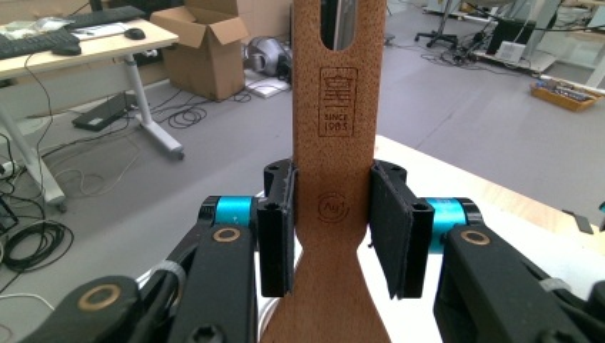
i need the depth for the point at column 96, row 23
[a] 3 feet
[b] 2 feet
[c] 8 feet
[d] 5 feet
d
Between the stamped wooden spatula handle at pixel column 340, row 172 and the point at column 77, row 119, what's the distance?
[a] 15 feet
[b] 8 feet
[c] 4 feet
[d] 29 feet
b
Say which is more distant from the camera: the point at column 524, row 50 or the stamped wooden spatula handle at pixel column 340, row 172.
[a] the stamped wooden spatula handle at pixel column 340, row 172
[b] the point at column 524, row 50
b
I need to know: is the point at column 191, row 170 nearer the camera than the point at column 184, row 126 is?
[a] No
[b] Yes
b
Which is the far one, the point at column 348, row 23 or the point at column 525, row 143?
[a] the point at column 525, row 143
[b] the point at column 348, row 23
a
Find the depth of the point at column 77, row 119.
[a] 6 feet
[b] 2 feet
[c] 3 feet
a
